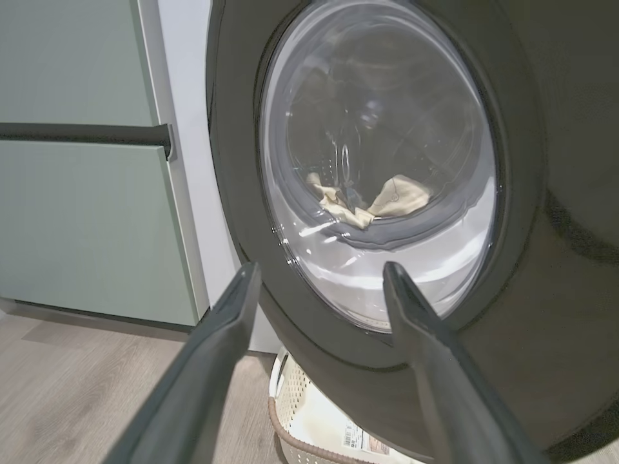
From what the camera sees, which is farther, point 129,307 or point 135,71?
point 129,307

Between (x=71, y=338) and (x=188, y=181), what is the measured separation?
1.932 ft

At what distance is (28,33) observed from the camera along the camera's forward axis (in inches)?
16.32

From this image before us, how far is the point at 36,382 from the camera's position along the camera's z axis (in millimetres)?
676

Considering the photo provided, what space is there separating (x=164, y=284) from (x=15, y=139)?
348 millimetres

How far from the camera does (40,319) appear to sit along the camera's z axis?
0.84 meters

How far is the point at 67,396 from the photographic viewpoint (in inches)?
25.53

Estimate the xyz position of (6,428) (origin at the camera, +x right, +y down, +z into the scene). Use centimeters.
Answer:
(-57.4, 37.4, 58.5)

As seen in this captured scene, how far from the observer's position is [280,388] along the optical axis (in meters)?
0.49

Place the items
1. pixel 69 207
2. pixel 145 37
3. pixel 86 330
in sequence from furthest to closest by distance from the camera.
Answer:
1. pixel 86 330
2. pixel 69 207
3. pixel 145 37

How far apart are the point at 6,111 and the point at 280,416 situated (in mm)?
646

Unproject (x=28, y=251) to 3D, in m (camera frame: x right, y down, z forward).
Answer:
(-0.574, 0.040, 0.645)

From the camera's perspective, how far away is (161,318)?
26.92 inches

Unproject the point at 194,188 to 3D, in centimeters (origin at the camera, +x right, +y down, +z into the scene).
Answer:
(-18.2, -6.8, 50.4)

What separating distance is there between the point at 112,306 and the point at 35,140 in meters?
0.36

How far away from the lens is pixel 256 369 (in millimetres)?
683

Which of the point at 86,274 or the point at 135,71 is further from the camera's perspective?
the point at 86,274

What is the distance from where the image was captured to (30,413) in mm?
614

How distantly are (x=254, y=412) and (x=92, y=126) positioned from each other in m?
0.57

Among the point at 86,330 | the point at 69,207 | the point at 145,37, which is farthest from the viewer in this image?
the point at 86,330

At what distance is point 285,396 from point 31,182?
22.70 inches

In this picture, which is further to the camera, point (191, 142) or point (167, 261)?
point (167, 261)

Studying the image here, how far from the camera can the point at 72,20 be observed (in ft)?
1.31
